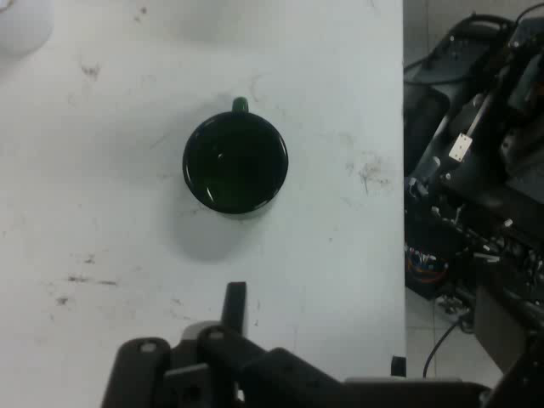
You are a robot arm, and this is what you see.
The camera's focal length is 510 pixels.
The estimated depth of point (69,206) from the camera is 0.52 metres.
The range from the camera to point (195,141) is 0.44 metres.
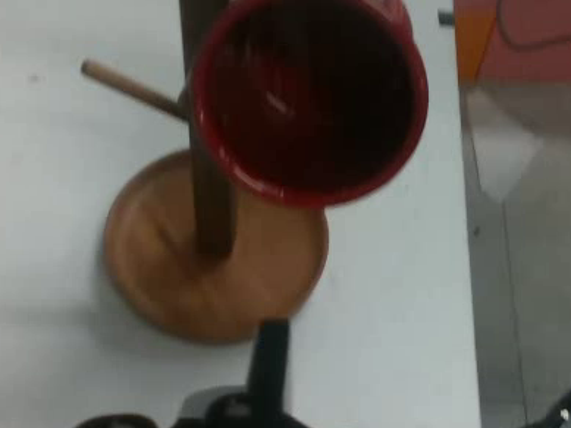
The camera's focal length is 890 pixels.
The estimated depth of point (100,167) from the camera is 0.64 metres.
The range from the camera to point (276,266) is 0.59 metres.
